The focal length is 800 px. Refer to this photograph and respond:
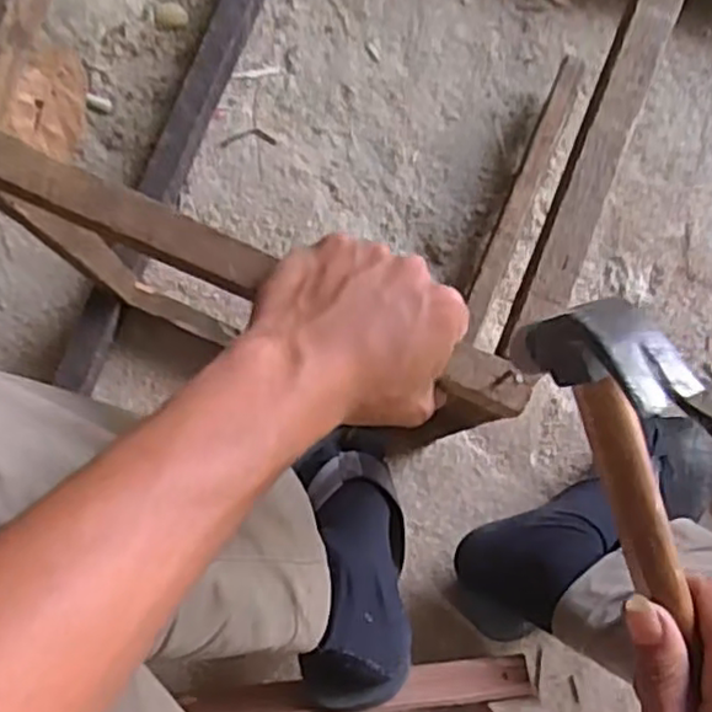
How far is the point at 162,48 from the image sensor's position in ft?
2.658

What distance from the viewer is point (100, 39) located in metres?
0.789

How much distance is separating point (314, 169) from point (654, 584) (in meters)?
0.577

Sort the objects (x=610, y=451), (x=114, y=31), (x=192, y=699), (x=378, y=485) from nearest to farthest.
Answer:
(x=610, y=451)
(x=192, y=699)
(x=378, y=485)
(x=114, y=31)

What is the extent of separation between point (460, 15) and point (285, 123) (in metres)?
0.199

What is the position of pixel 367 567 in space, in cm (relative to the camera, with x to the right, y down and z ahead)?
(0.9, 15.5, 56.7)

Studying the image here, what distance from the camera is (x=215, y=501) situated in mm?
308

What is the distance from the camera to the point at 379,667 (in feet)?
1.829

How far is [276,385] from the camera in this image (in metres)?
0.347

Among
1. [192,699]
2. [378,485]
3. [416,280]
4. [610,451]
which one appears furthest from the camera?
[378,485]

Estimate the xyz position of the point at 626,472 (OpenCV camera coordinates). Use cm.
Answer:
(10.6, 4.6, 30.3)

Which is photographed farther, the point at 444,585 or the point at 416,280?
the point at 444,585

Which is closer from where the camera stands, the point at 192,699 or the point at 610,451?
the point at 610,451

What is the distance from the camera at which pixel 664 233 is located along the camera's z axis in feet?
2.615

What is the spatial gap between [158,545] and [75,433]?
0.128m

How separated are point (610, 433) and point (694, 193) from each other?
1.936 ft

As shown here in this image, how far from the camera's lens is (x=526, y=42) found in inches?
32.56

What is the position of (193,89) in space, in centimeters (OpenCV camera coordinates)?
(-13.2, -21.7, 76.1)

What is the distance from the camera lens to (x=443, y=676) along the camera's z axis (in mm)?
602

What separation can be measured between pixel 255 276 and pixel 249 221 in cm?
38.0

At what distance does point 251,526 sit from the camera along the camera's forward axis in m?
0.472

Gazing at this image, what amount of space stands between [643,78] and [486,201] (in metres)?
0.345
